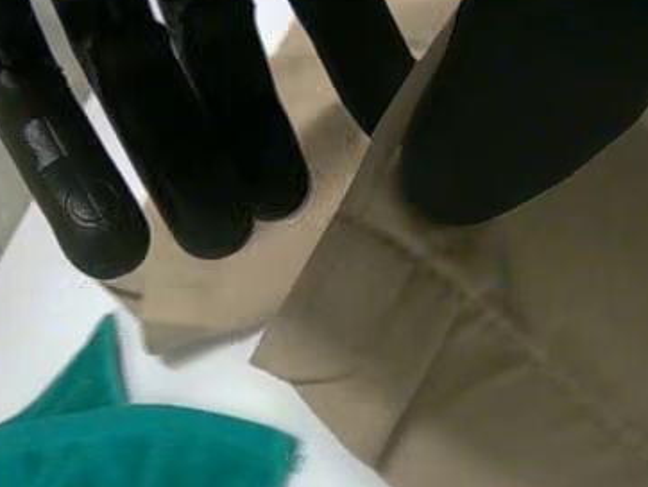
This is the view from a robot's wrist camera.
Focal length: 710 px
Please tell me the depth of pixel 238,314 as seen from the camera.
Depth: 35.1 centimeters.

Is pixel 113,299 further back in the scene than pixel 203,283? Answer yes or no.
Yes

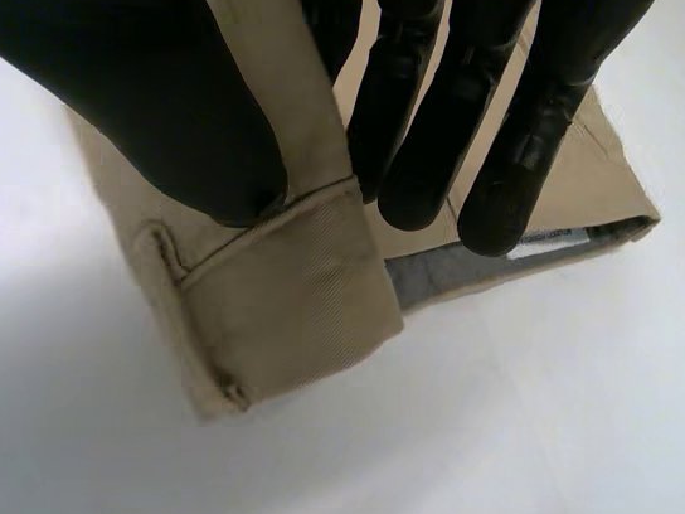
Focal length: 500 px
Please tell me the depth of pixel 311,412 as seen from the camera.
Depth: 19.9 centimeters.

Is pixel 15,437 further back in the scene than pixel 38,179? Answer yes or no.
No

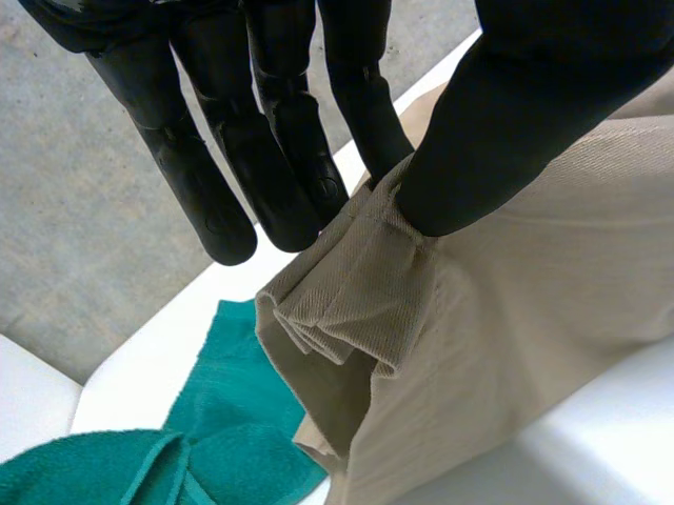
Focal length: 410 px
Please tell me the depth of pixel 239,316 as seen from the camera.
Depth: 40.7 centimeters.

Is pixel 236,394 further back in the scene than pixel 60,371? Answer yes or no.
No

